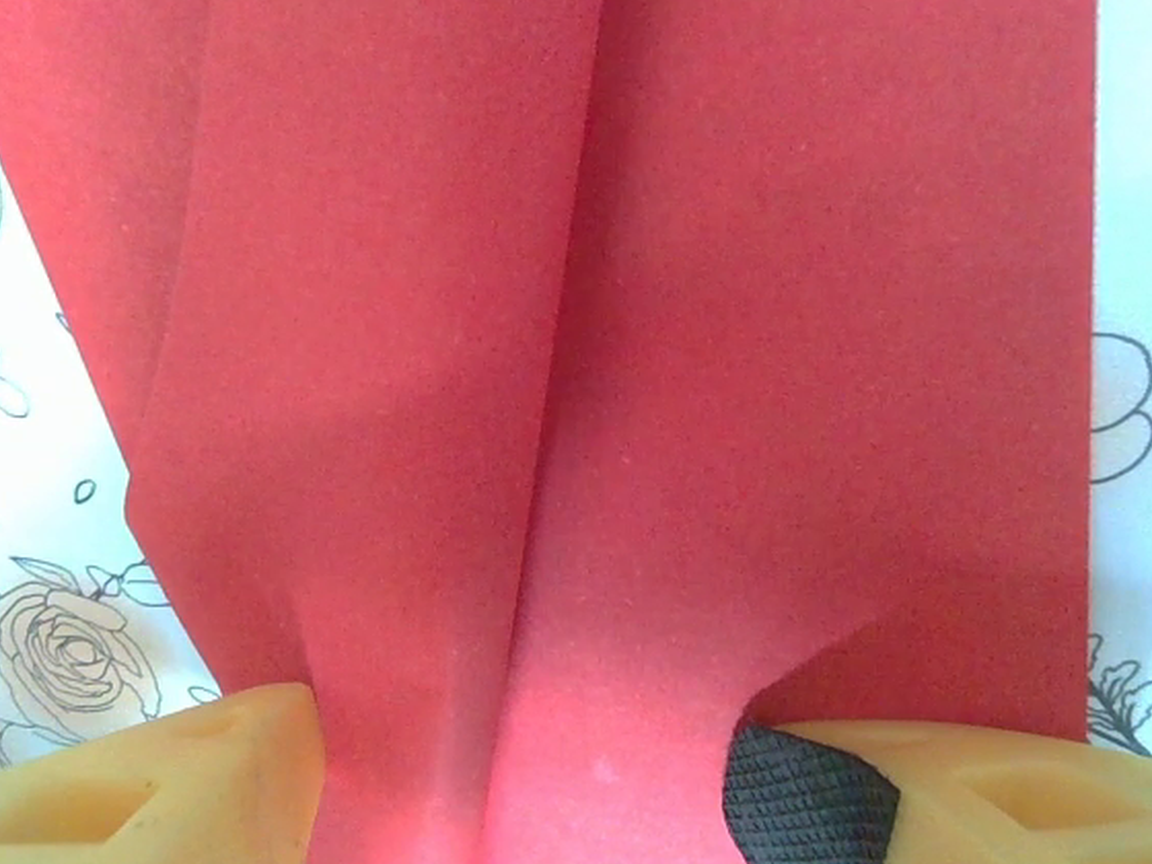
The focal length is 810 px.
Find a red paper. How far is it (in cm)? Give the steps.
Location: (788, 476)
Edges: (110, 409), (1087, 409)
Apparent span = 1087 − 110 = 977 px
Actual span ≈ 8.4 cm
Distance = focal length × actual span ÷ apparent span = 810 × 8.4 ÷ 977 = 7.0 cm
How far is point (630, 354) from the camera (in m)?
0.063
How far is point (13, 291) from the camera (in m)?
0.075
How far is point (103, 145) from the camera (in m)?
0.066
